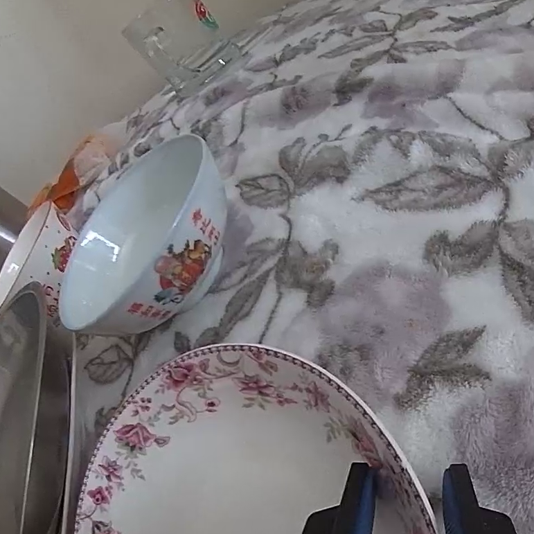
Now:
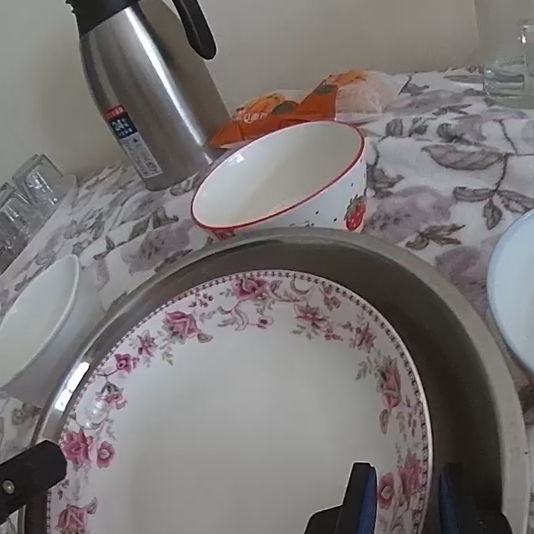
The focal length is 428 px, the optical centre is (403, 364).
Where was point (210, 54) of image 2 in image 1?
out of view
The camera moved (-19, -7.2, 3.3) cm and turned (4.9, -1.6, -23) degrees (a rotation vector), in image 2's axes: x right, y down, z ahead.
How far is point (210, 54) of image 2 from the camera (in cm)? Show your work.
Same point in image 1: out of view, so can't triangulate
Estimated depth ≈ 29.5 cm
